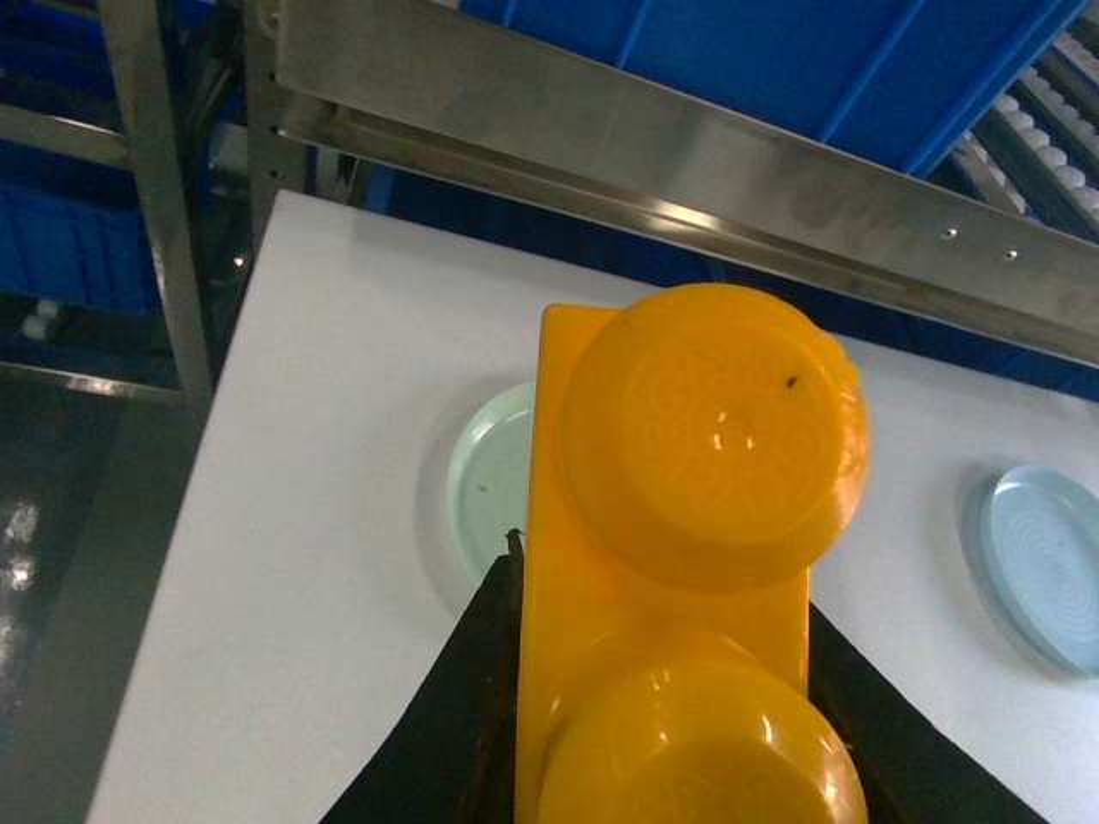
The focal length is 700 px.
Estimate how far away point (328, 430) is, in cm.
41.1
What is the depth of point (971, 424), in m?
0.62
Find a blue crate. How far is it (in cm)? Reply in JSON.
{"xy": [883, 81], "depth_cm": 39.0}
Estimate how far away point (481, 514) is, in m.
0.41
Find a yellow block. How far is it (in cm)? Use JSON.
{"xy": [699, 459], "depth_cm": 6.0}
